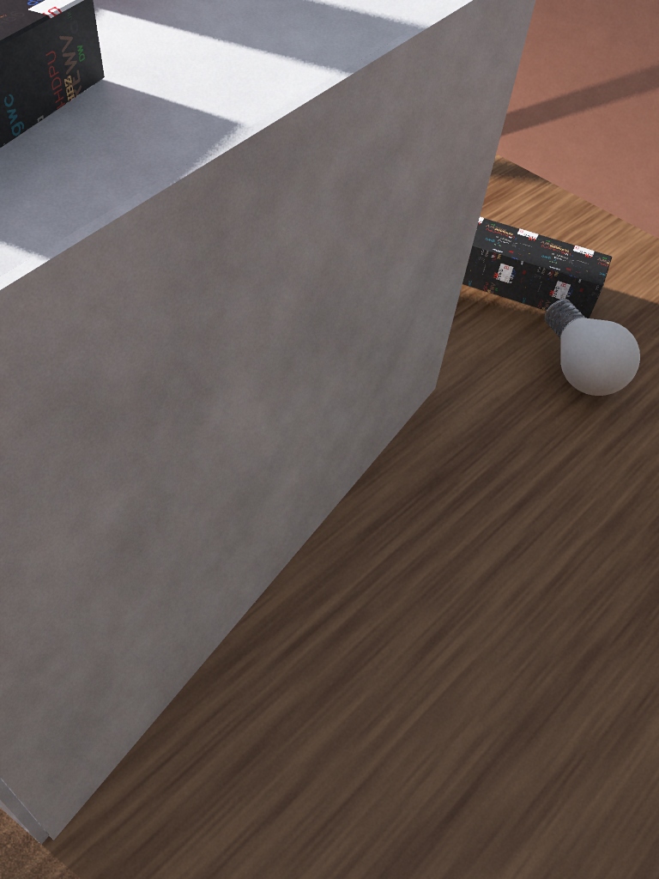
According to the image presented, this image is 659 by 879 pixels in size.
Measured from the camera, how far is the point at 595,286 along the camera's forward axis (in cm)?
63.8

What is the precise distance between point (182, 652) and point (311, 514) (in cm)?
12.2

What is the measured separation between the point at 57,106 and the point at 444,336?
359 millimetres

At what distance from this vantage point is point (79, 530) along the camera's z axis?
0.857 ft

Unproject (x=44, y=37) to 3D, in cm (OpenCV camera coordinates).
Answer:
(-8.3, -11.7, 22.1)

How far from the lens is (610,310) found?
2.239 feet

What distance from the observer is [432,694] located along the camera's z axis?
439 mm

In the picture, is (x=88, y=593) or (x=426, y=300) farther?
(x=426, y=300)

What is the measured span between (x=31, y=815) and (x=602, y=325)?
0.49m

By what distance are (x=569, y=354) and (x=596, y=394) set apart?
39mm

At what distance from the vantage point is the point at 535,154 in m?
2.16

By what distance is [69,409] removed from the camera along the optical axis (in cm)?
22.5

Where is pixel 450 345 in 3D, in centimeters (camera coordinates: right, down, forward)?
(10.1, -7.9, 63.6)

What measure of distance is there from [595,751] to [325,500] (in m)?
0.21

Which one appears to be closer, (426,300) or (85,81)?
(85,81)

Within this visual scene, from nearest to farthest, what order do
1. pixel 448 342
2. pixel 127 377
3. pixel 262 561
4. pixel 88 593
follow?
pixel 127 377
pixel 88 593
pixel 262 561
pixel 448 342

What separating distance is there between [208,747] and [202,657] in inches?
1.92

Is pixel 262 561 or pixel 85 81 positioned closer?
pixel 85 81

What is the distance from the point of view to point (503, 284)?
0.67 meters

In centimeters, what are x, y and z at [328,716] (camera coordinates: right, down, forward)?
(-0.1, 15.6, 42.7)

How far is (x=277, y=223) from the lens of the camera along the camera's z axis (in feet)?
0.90

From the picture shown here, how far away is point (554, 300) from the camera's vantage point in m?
0.66

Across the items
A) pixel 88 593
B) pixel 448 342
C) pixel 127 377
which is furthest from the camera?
pixel 448 342
